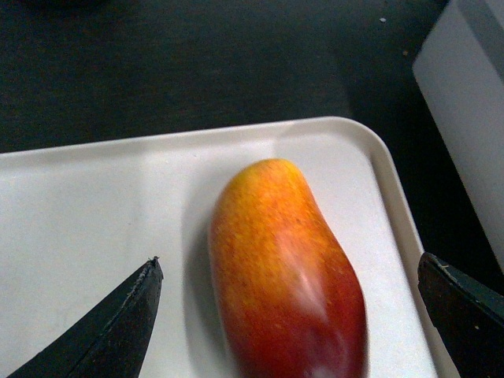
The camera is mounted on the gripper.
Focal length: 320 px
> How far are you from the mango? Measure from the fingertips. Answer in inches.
0.6 in.
